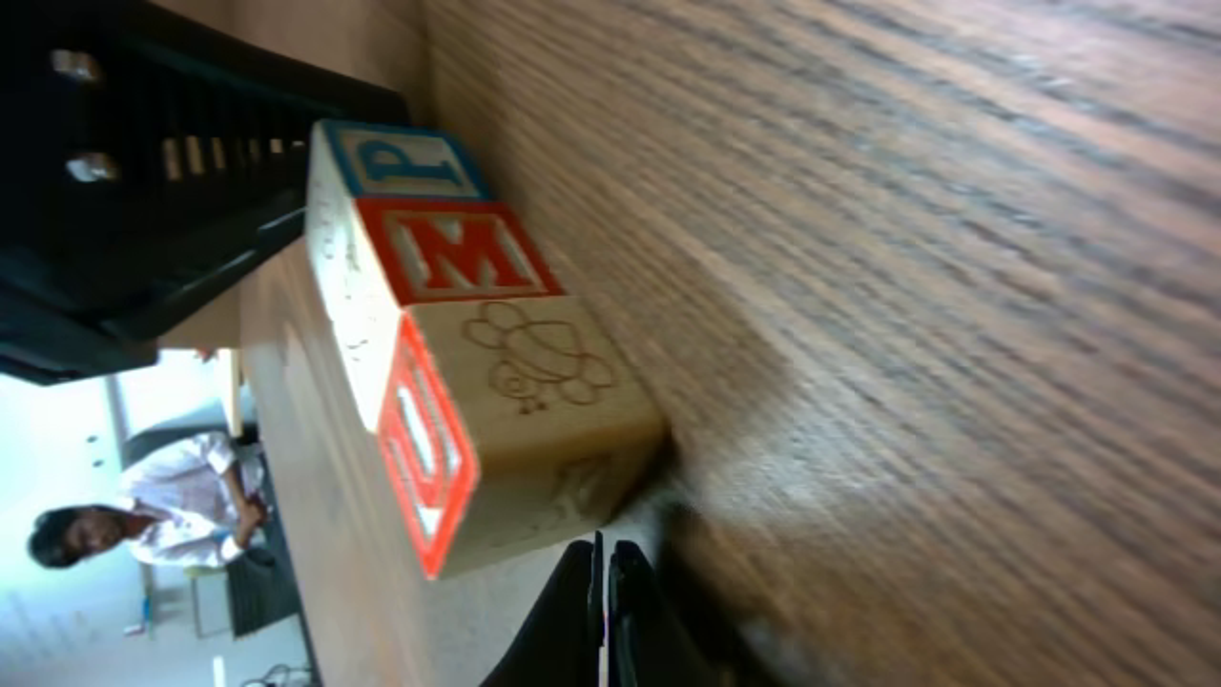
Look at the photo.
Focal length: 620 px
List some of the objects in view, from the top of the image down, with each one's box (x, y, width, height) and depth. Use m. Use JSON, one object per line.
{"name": "black chair", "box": [0, 0, 408, 384], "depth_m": 0.127}
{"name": "black chair", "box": [120, 393, 181, 246], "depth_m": 2.174}

